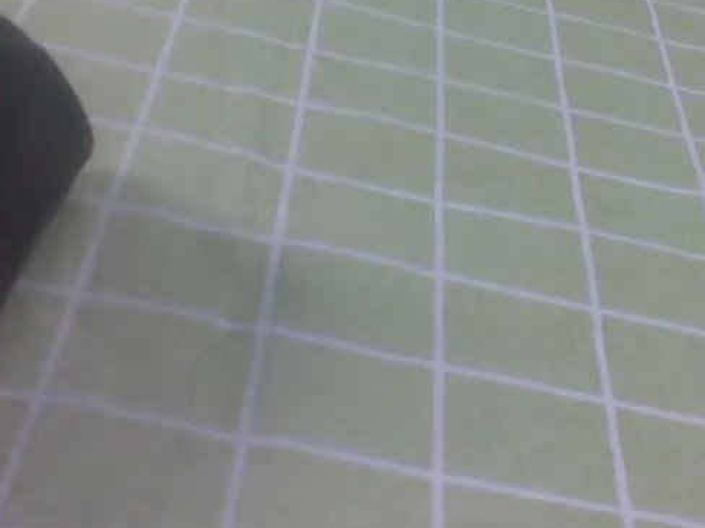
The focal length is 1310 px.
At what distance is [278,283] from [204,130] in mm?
72

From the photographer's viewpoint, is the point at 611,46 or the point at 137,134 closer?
the point at 137,134

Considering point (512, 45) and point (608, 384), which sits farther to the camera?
point (512, 45)

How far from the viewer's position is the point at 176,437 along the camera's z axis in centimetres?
30.7

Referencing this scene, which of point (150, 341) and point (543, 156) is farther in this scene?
point (543, 156)

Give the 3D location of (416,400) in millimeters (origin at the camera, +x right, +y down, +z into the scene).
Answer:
(16, 35, 334)

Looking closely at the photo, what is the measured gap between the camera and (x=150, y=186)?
0.382 meters

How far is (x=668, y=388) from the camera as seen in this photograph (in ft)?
1.174

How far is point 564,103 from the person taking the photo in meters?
0.471

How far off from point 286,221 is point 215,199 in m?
0.022

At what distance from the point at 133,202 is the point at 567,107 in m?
0.174

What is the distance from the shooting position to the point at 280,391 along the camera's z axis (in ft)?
1.072

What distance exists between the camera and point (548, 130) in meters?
0.454

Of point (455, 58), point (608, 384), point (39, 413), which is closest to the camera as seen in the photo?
point (39, 413)

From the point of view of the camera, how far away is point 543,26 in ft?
1.697

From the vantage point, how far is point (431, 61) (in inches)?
18.73

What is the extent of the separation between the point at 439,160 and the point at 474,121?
32 mm

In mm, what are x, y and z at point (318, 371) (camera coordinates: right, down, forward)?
(-9, 27, 335)

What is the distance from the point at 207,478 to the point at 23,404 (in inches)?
1.79

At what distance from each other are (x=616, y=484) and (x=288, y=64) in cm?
19.8

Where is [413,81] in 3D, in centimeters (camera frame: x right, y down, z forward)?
(2.2, -6.5, 46.1)

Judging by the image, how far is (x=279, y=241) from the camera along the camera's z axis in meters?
0.373

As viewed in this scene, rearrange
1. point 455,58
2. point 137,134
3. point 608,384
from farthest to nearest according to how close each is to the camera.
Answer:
1. point 455,58
2. point 137,134
3. point 608,384
